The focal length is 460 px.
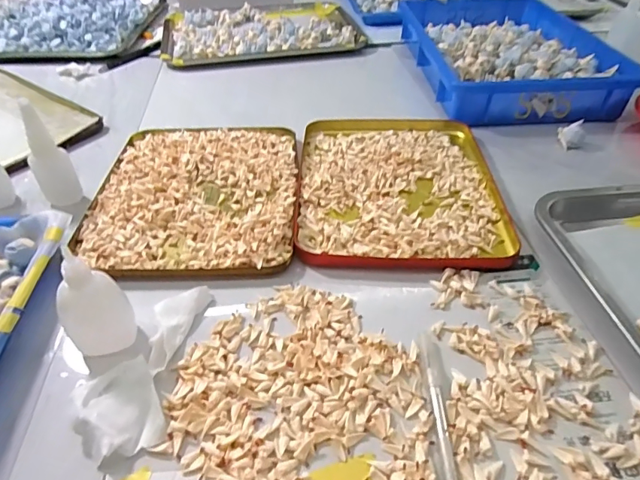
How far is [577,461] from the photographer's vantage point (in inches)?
10.76

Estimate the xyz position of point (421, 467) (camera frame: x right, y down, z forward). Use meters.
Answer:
(0.060, 0.134, 0.269)

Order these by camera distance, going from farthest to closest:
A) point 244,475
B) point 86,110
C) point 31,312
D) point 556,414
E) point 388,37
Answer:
point 388,37
point 86,110
point 31,312
point 556,414
point 244,475

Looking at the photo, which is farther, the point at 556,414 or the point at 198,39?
the point at 198,39

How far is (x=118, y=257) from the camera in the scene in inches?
15.38

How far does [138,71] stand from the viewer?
0.725 m

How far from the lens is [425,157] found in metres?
0.508

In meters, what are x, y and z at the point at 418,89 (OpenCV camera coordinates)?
(0.154, -0.234, 0.713)

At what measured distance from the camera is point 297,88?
0.699 metres

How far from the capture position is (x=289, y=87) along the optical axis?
698mm

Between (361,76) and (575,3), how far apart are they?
0.557 metres

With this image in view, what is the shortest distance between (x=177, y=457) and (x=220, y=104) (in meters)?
0.510

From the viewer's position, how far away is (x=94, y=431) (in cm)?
27.4

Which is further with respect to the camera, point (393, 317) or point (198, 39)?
point (198, 39)

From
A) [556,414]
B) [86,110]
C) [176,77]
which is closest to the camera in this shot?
[556,414]

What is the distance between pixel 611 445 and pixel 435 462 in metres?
0.107

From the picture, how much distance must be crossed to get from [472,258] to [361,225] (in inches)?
4.12

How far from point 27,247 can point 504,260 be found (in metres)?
0.414

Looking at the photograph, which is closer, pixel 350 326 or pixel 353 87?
pixel 350 326

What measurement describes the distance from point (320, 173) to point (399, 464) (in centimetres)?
29.9

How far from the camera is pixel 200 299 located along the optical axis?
0.363 meters

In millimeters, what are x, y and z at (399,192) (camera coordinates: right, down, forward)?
(84, -50, 479)

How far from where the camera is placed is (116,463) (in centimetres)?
27.5
